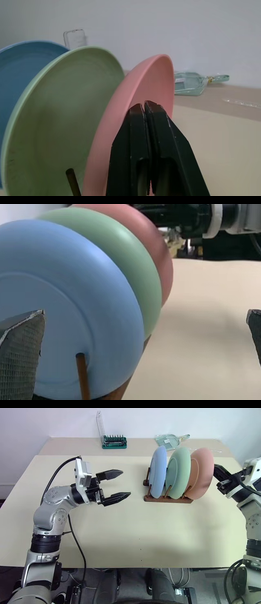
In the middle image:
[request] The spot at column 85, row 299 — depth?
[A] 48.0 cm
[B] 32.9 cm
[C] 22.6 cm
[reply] C
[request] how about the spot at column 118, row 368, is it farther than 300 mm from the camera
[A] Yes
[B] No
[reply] B
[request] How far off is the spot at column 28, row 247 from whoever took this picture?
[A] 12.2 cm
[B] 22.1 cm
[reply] B
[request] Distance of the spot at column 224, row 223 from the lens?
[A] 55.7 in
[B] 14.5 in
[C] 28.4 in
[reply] B
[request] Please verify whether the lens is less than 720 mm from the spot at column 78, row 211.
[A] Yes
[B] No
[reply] A
